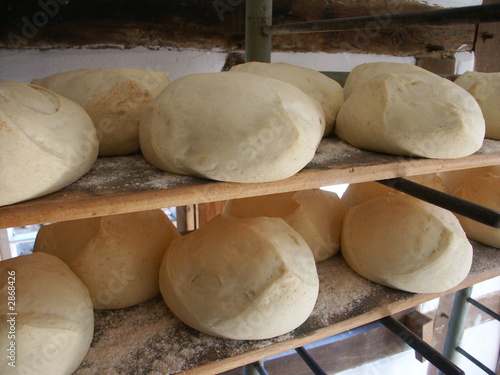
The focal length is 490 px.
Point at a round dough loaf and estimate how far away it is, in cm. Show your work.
Pixel: (232, 128)
Opposite edges: (142, 126), (322, 128)
Size in pixels = √((322 − 142)² + (128 − 126)²) = 180 px
True size ≈ 26.0 cm
Depth = focal length × true size / size in pixels = 490 × 26.0 / 180 = 70.8 cm
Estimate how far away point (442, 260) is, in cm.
94.0
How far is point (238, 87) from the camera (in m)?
0.739
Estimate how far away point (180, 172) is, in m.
0.720
